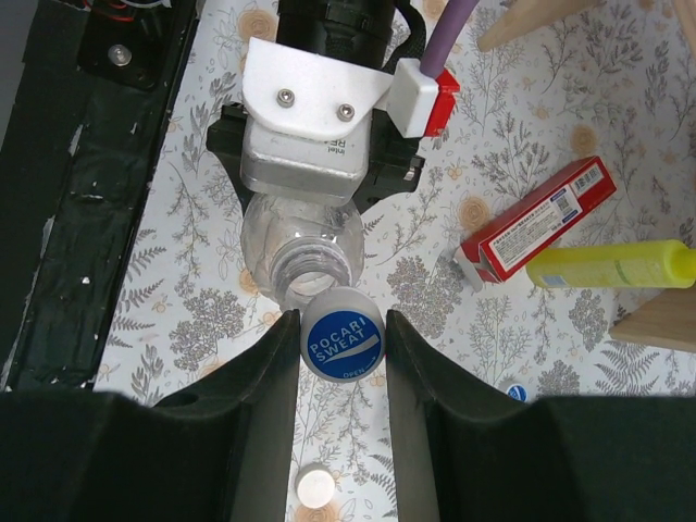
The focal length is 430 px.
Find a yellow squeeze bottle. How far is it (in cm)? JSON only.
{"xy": [654, 263], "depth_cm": 34.8}
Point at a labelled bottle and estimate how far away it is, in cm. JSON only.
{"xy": [302, 247], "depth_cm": 15.9}
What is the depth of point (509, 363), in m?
0.491
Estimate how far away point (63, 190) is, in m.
0.386
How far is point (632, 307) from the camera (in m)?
0.537
